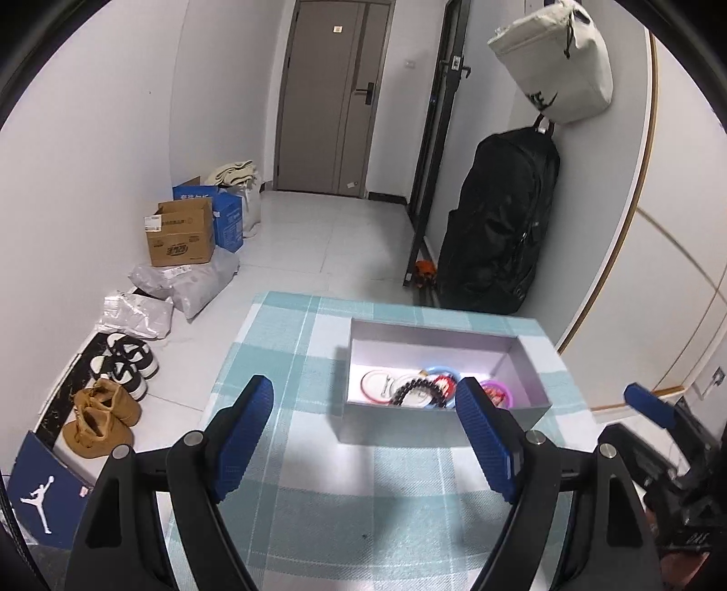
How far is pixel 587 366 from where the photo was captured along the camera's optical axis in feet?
1.611

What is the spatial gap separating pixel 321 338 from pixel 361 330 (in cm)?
7.3

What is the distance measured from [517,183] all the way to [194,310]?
1019mm

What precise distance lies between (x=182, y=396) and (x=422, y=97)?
2543 mm

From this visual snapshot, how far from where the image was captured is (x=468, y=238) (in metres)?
0.551

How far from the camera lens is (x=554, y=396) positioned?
11.04 inches

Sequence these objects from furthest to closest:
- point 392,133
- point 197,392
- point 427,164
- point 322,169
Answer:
point 322,169
point 392,133
point 427,164
point 197,392

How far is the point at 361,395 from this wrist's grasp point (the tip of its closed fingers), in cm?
14.1

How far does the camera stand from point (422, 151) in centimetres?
193.1

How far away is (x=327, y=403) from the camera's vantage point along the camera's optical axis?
251mm

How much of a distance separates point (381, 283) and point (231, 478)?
1225mm

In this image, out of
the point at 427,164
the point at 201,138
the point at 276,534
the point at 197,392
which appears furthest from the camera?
the point at 427,164

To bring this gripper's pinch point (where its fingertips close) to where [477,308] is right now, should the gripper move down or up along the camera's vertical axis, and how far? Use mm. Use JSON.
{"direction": "up", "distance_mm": 37}

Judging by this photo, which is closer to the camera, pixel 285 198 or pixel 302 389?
pixel 302 389

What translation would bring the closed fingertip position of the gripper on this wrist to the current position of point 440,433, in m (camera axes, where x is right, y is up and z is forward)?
(0.063, -0.066, 0.076)

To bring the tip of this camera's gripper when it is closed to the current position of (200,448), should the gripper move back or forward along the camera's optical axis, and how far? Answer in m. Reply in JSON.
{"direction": "back", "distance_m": 0.069}

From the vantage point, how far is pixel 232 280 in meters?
1.114

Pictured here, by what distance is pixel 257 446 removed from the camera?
200mm

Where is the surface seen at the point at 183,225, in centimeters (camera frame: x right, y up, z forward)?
(-66.2, 31.2, 85.0)

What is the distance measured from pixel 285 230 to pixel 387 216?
2.773ft

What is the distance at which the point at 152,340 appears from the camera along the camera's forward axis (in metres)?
0.765

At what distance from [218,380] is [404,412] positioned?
18.1cm

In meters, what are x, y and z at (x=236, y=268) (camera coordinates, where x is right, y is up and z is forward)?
(-0.554, 0.183, 1.134)

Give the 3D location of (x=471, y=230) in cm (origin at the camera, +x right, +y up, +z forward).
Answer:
(22.7, 16.6, 53.7)

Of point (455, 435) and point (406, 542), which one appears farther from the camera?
point (455, 435)

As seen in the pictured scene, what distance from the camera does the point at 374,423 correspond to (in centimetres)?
19.7

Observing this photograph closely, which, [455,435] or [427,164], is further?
[427,164]
